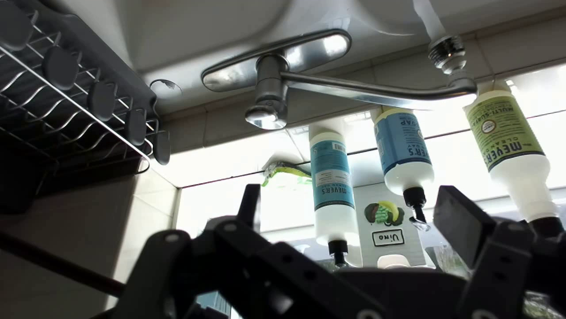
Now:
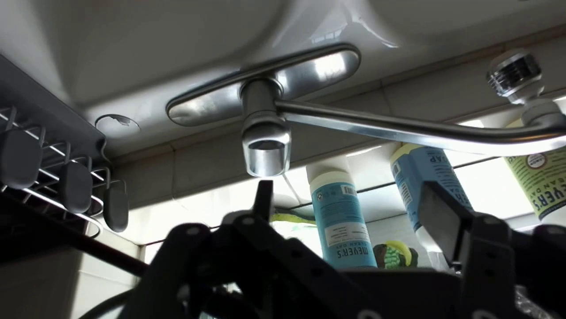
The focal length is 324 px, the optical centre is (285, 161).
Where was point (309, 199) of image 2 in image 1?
[309, 155]
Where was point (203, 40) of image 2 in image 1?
[229, 24]
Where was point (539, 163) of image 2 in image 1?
[489, 128]
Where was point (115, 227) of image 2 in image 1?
[160, 161]
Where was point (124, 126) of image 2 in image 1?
[170, 89]
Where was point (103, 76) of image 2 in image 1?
[157, 50]
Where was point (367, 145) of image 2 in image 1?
[356, 111]
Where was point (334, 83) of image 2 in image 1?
[330, 61]
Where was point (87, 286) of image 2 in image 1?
[138, 208]
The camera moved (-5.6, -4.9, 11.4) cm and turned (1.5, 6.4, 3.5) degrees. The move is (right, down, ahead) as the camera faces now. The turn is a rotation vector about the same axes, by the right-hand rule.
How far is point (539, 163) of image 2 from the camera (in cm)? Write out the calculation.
Same point in image 1: (489, 128)
Lens distortion: small
Corrected for the turn = (489, 128) rotated by (-1.5, -6.4, -3.5) degrees = (439, 128)
Shift in x = 439 − 539 = -100 px
Pixels from centre = 439 − 285 = 154 px
Depth = (focal length × move right − pixels from centre × move ahead) ÷ shift = (324 × (-5.6) − 154 × 11.4) ÷ (-100) = (-1814.4 − 1755.6) ÷ (-100) = -3570 ÷ (-100) = 35.7 cm
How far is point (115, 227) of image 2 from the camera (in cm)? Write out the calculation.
Same point in image 1: (160, 161)
Lens distortion: small
Corrected for the turn = (160, 161) rotated by (-1.5, -6.4, -3.5) degrees = (117, 179)
Shift in y = 179 − 227 = -48 px
Pixels from centre = 179 − 161 = 18 px
Depth = (focal length × move down − pixels from centre × move ahead) ÷ shift = (324 × (-4.9) − 18 × 11.4) ÷ (-48) = (-1587.6 − 205.2) ÷ (-48) = -1792.8 ÷ (-48) = 37.4 cm
